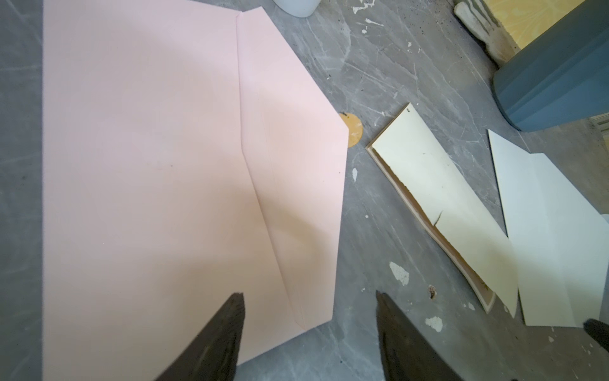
### quick q: the point at (162, 269) farther from cam than the point at (517, 336)?
No

### How much distance separates the camera from the point at (178, 77)? Answer in inches.
The point at (178, 77) appears at a camera distance of 5.3 inches.

### Compute the depth of the point at (294, 339) in camera coordinates. Answer in inches.
The point at (294, 339) is at a depth of 4.9 inches.

### the depth at the point at (338, 317)? Answer in inches.
The z-distance from the camera to the point at (338, 317) is 5.5 inches.

### What's the z-distance of the point at (283, 73) from the camera? Answer in inches.
The distance between the lens and the point at (283, 73) is 6.3 inches.

### In this picture, how far from the camera is the point at (93, 261)? Answer in inches.
The depth of the point at (93, 261) is 3.8 inches.

